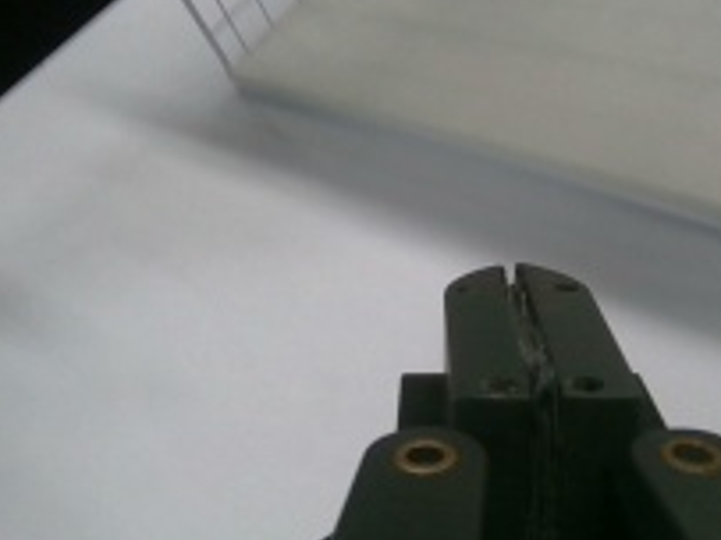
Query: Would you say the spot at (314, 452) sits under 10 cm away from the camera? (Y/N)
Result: N
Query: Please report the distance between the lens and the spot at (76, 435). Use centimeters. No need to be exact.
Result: ~35 cm
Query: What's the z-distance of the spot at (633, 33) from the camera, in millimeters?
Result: ~351 mm
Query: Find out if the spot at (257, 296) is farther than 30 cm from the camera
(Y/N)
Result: Y
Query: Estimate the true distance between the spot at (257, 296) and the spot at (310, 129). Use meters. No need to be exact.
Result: ~0.11 m
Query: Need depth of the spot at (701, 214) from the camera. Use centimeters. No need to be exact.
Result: ~29 cm
